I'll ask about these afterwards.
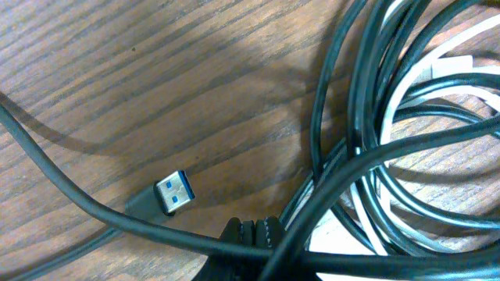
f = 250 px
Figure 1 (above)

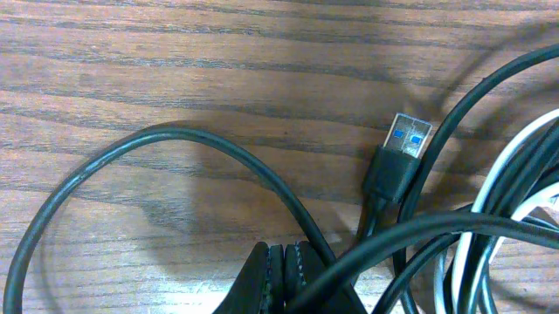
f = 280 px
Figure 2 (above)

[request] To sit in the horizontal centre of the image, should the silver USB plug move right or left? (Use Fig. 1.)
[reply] Right.
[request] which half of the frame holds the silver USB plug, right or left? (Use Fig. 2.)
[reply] Right.
